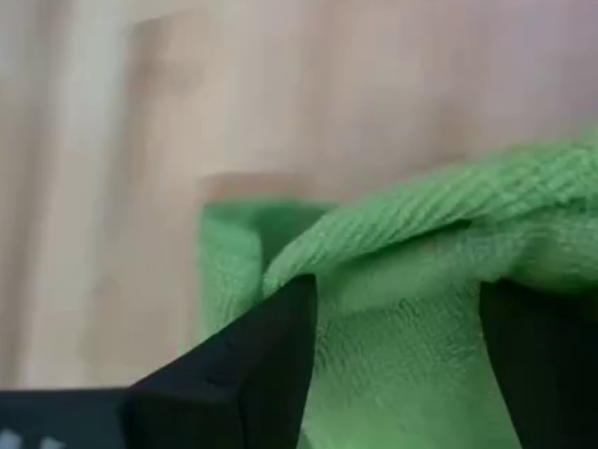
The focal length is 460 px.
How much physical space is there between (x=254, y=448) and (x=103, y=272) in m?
0.142

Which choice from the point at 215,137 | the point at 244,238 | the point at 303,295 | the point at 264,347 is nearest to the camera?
the point at 264,347

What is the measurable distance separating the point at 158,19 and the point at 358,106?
10.0 cm

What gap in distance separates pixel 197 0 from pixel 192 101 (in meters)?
0.042

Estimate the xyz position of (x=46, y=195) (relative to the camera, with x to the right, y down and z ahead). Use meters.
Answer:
(-0.107, -0.012, 0.212)

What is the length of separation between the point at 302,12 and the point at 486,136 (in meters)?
0.078

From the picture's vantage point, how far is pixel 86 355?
187 mm

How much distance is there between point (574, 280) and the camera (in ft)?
0.271

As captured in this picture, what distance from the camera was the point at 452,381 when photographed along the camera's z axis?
0.366 feet

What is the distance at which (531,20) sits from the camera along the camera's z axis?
12.0 centimetres

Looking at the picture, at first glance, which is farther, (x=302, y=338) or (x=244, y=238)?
(x=244, y=238)

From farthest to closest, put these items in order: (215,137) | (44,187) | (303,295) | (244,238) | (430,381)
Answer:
(44,187) → (215,137) → (244,238) → (430,381) → (303,295)

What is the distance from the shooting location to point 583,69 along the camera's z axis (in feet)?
0.368

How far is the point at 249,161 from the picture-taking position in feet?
0.528

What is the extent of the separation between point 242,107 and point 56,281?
0.353 ft

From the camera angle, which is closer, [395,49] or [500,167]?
[500,167]

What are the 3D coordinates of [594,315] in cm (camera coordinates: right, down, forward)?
(5.6, 1.8, 8.2)

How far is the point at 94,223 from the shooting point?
195 millimetres

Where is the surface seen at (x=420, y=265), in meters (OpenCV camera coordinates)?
(0.028, 0.009, 0.103)

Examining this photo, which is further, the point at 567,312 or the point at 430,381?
the point at 430,381

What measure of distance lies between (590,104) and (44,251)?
210mm

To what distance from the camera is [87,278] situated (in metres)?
0.193

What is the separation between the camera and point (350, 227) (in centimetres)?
10.5
